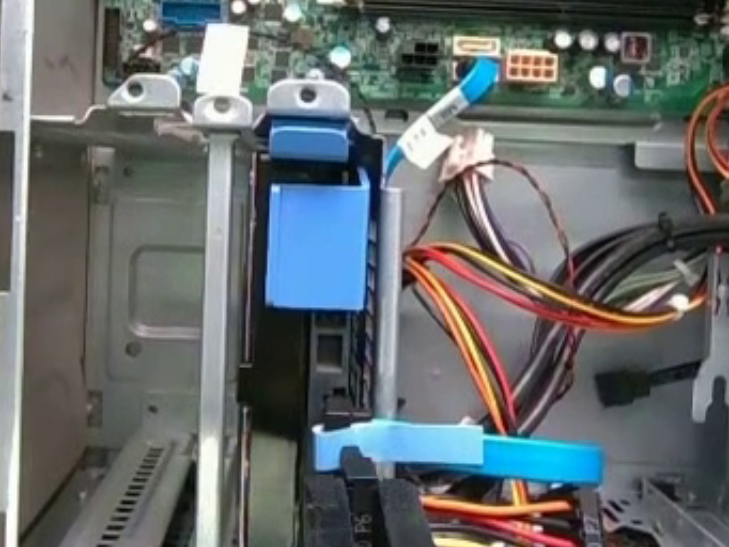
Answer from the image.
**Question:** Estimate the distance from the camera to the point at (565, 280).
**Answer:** The point at (565, 280) sits about 29.8 cm away.

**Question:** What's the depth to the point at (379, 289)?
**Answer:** It's about 19.2 cm away.

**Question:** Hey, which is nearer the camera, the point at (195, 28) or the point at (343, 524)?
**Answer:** Looks like the point at (343, 524).

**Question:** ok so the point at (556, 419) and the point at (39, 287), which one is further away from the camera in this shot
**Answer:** The point at (556, 419), it's more distant.

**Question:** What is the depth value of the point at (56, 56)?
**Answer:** Its depth is about 24.8 cm.

